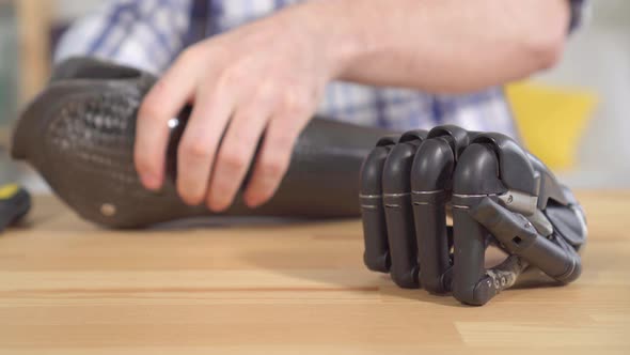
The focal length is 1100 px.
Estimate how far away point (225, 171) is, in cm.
76.9
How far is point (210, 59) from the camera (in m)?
0.777
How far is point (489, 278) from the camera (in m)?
0.595
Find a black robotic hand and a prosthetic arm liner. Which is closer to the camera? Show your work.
Black robotic hand: pixel (477, 212), depth: about 58.5 cm
Prosthetic arm liner: pixel (106, 157), depth: about 79.1 cm
Compare the depths: 58.5 < 79.1
Answer: black robotic hand
